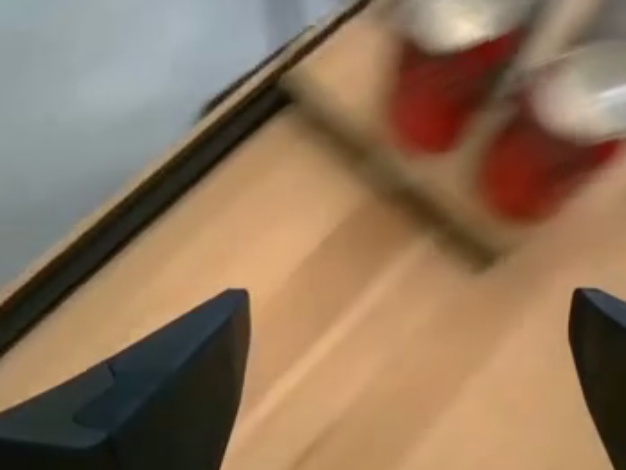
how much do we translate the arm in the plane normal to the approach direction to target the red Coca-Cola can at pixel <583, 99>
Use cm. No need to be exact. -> Depth aside, aligning with the red Coca-Cola can at pixel <583, 99> needs a move of 10cm right and 1cm up.
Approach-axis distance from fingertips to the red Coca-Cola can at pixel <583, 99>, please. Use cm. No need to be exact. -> Depth-wise, along the approach, the red Coca-Cola can at pixel <583, 99> lies in front of the fingers by 19cm.
